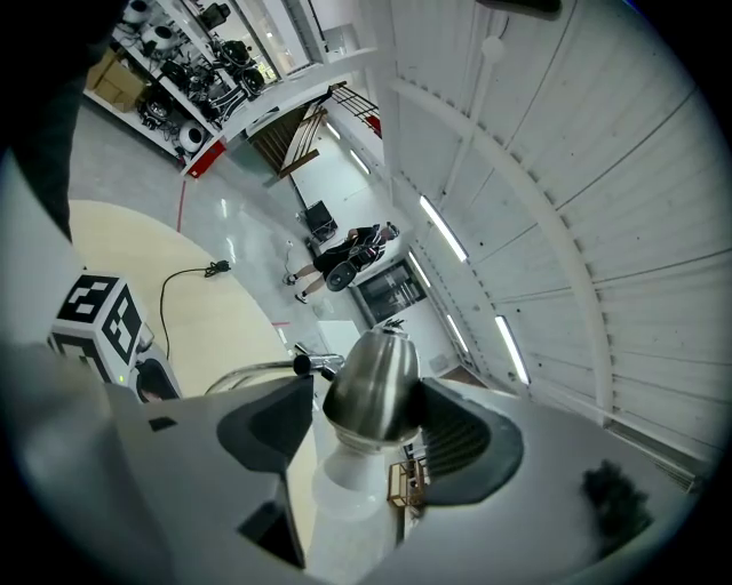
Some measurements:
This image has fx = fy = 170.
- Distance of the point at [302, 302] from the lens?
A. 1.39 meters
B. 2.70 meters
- B
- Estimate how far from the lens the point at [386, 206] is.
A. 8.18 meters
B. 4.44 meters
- B
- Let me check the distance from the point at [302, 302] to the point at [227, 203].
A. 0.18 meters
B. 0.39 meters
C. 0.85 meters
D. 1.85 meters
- D
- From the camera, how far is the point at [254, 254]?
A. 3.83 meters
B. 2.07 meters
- B
